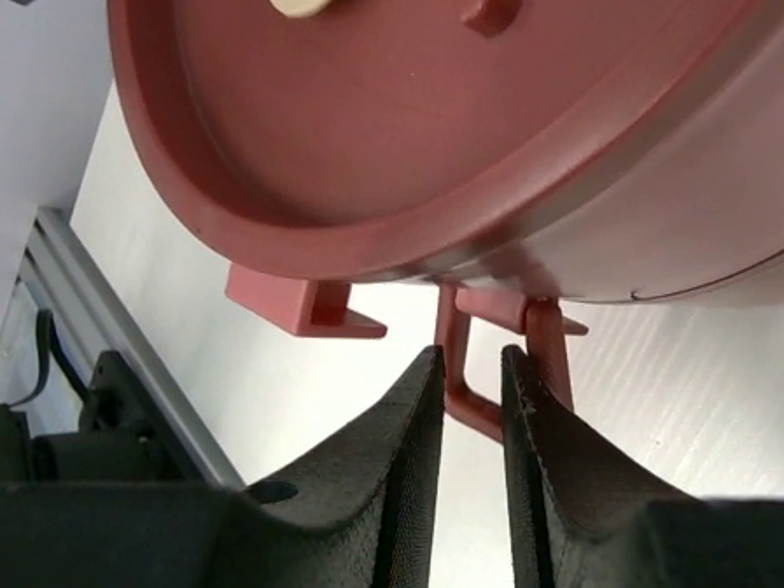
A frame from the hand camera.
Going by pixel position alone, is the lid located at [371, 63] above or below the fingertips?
above

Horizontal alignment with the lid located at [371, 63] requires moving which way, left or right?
left

